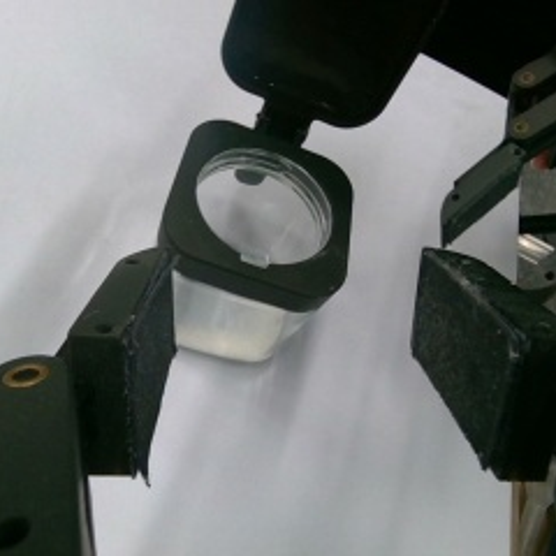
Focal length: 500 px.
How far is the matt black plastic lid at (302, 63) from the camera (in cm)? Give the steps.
True span ≈ 7.4 cm
Opposite edges: (225, 63), (411, 63)
Span in pixels = 411 − 225 = 186 px
Distance from the camera = focal length × true span ÷ span in pixels = 500 × 7.4 ÷ 186 = 19.9 cm
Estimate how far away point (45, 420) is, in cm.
6.2
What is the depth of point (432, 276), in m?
0.097
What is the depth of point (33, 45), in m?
0.310
